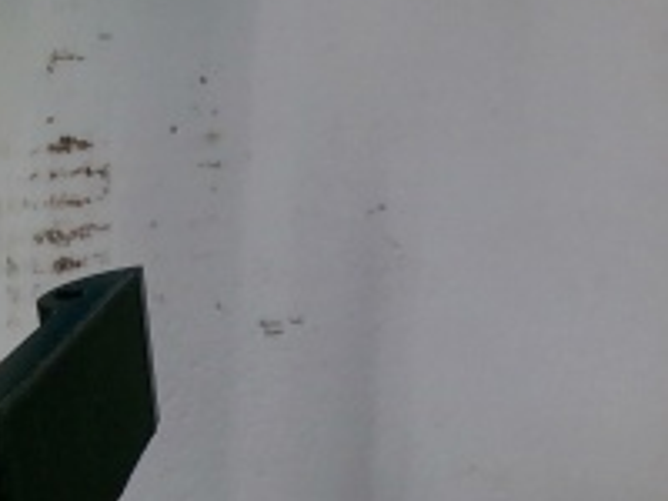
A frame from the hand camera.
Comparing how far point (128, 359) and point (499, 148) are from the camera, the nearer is point (128, 359).
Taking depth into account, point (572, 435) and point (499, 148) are 0.110m apart.
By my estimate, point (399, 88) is 0.276m from the camera.
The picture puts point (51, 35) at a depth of 0.286m.
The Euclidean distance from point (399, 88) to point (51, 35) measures 0.134m.
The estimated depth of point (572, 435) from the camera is 0.260m.
